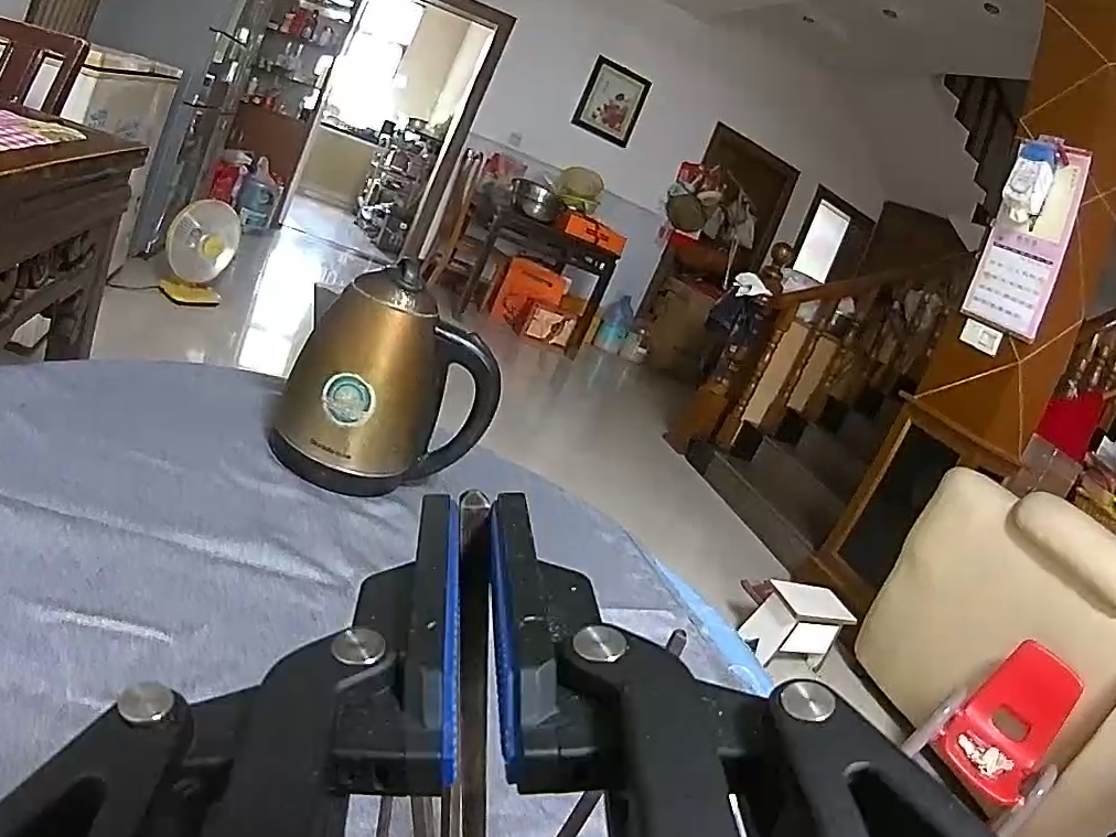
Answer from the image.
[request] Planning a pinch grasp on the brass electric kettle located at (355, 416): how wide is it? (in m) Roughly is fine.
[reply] 0.22 m.
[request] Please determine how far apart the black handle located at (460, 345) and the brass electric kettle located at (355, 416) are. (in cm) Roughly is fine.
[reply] 13 cm.
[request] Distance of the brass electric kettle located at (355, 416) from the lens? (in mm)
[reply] 644 mm.
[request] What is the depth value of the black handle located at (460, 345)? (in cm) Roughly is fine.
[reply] 68 cm.
